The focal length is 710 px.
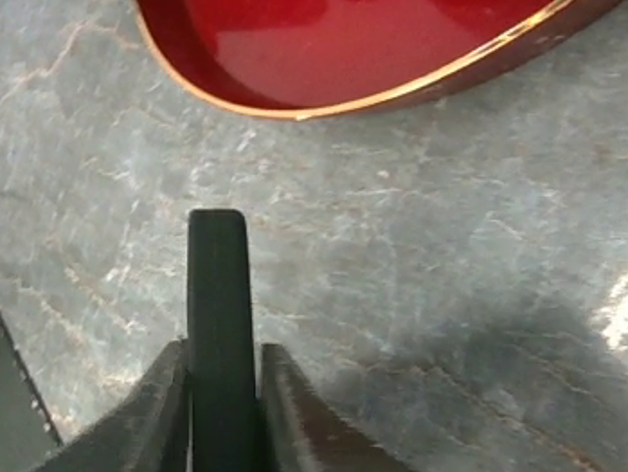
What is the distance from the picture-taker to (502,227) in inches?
8.06

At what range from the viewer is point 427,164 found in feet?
0.741

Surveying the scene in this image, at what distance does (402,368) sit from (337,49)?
11.5 cm

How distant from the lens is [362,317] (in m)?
0.230

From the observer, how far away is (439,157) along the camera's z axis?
0.223 meters

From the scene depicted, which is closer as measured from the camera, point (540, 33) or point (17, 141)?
point (540, 33)

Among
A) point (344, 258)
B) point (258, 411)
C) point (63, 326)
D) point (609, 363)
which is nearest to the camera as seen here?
point (258, 411)

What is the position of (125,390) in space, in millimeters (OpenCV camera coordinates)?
(-86, 70, 310)

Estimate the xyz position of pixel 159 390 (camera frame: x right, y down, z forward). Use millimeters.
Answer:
(-25, 25, 110)

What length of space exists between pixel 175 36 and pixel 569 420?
22.0 centimetres

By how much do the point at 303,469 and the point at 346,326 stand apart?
0.501 feet

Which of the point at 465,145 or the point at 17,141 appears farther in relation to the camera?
the point at 17,141

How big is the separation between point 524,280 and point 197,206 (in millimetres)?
149

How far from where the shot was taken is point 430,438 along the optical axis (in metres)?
0.206

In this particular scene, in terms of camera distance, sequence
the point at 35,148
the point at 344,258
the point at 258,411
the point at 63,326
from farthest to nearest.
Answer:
the point at 35,148, the point at 63,326, the point at 344,258, the point at 258,411

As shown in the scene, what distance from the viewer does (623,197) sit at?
0.608 ft

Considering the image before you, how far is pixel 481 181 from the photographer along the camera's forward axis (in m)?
0.212

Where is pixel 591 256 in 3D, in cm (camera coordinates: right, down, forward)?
(7.0, 0.5, 18.8)

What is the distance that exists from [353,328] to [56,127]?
255 millimetres

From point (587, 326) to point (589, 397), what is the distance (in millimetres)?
17

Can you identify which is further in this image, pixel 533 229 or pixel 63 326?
pixel 63 326

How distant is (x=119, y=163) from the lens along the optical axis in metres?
0.348

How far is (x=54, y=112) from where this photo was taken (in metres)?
0.408
